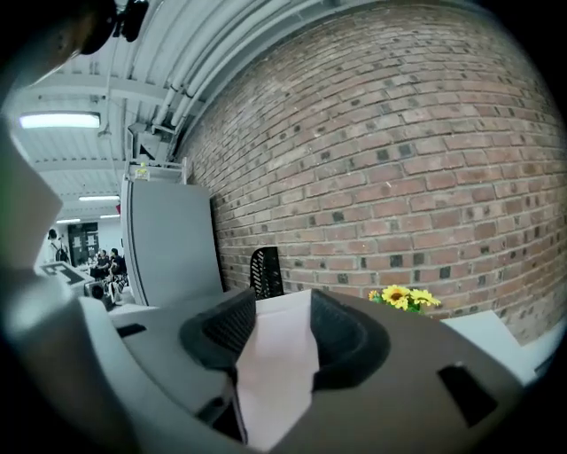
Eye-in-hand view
- I'd like the distance from the camera to the file holder @ (x=267, y=270). I need it in cm.
- 63.0 centimeters
- Give me the difference in range between the point at (x=191, y=250) and the point at (x=370, y=219), the first being farther. I need it in cm.
- 32.0 centimeters
- How far is the point at (x=330, y=114) from me, looking through this camera, in cm?
- 42.8 centimeters
- Give an estimate of the distance between the point at (x=330, y=114) and the file holder @ (x=267, y=270). I need it in cm.
- 74.3 centimeters
- How far does the camera sit from the point at (x=333, y=186), in cm?
- 46.1 centimeters
